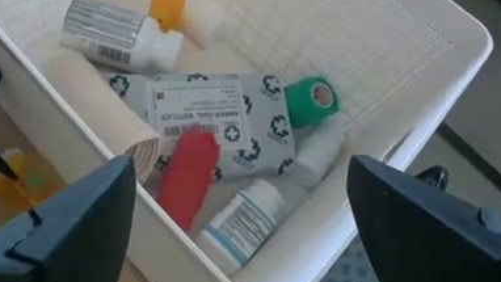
Q1. whats the distance gripper tips -> the green roll at (310, 95)
In inches, please. Answer in a sentence.
A1. The green roll at (310, 95) is 13.6 inches away.

